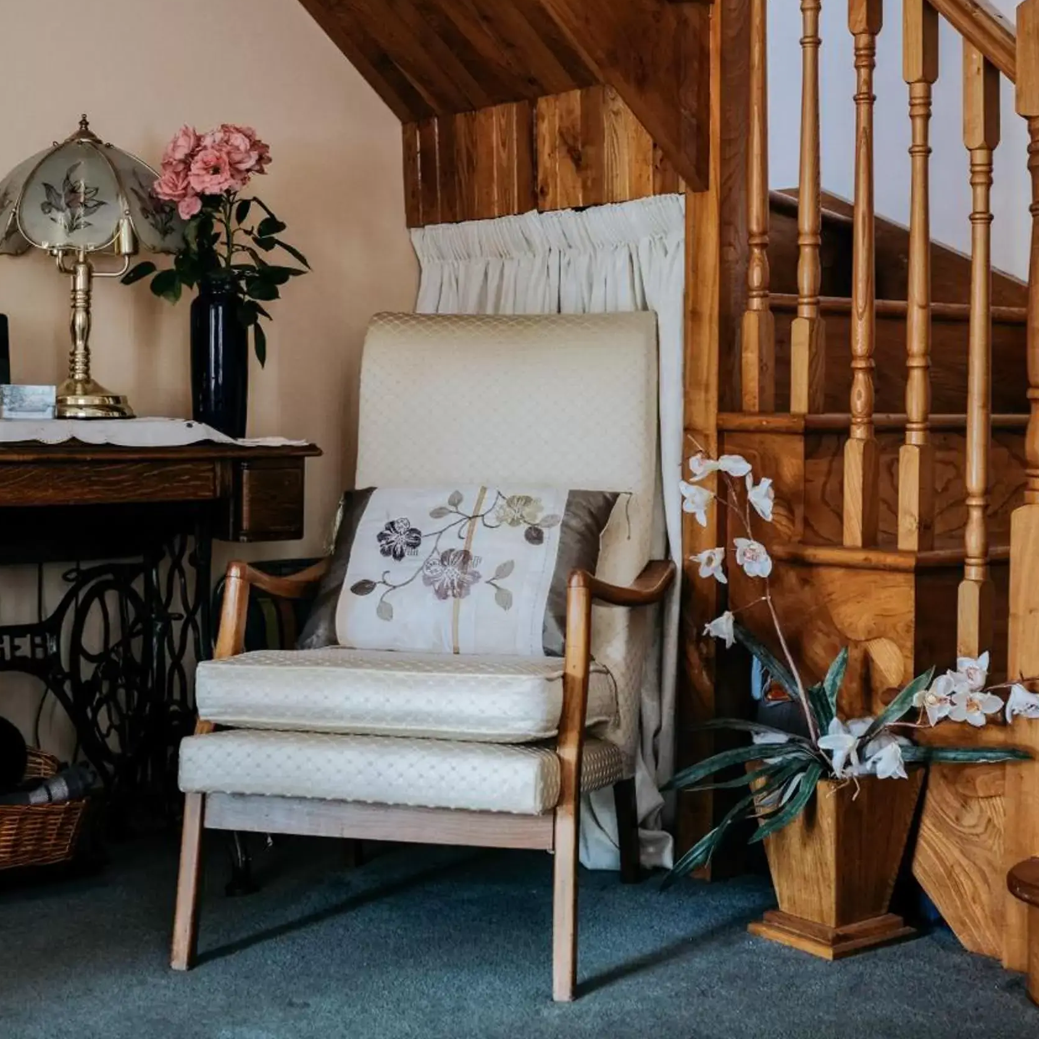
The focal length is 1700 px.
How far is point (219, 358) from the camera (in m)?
3.082
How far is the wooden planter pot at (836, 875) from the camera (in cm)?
252.1
